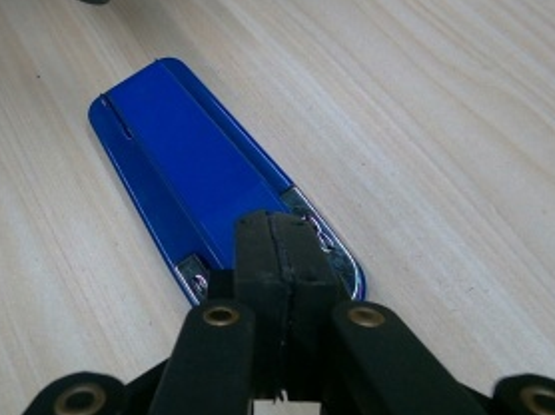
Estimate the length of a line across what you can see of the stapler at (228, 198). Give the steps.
True span ≈ 5.5 cm
Edge pixels: (160, 251), (274, 163)
Span in the image = √((274 − 160)² + (251 − 163)²) = 144 px
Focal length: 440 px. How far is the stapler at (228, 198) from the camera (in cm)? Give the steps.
Distance = focal length × true span / span in the image = 440 × 5.5 / 144 = 16.8 cm
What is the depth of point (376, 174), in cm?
17.2
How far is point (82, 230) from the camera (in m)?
0.178
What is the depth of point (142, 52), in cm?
20.5
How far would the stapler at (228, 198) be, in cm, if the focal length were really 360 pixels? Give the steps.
Distance = focal length × true span / span in the image = 360 × 5.5 / 144 = 13.8 cm
